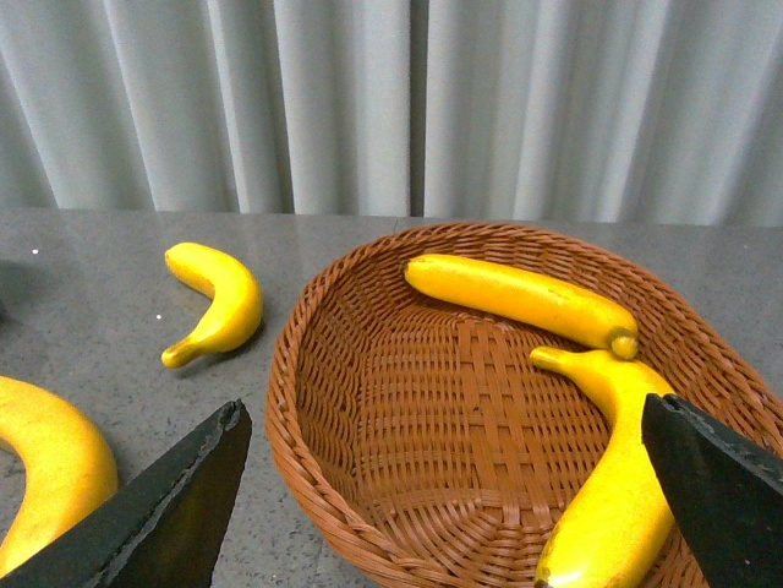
1. how far do my fingers have to go to hit the largest banana at pixel (609, 533), each way
In inches, please. Number only. Count right and down and forward as positive.
[3.1, 4.2, 1.8]
2. How would the gripper need to translate, in its own coordinates, for its tips to touch the apple basket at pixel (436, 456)? In inches, please. Number only. Count right and down and forward as positive.
[0.7, 5.8, 4.8]
